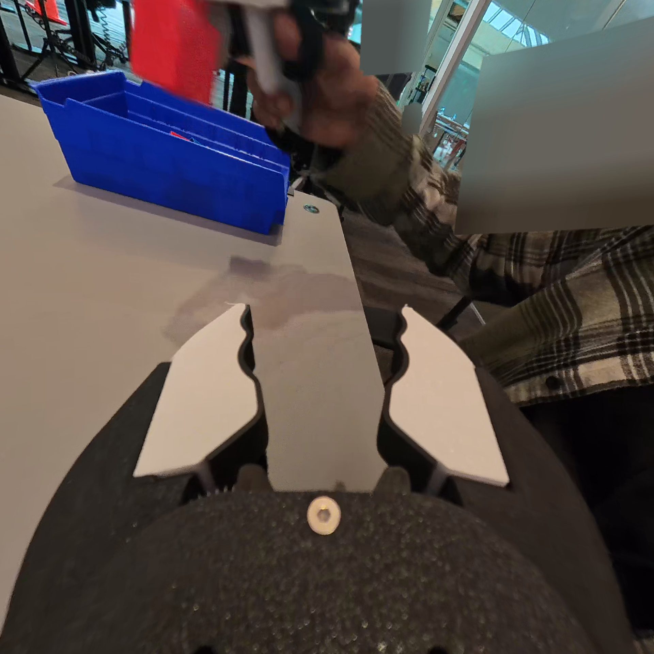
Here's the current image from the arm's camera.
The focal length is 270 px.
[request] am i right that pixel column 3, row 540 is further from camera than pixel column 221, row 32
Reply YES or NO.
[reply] NO
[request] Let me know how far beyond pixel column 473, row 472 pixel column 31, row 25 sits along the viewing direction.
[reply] ~114.1 in
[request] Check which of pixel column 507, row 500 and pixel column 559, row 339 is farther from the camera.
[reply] pixel column 559, row 339
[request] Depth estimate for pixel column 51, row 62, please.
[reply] ~101.5 in
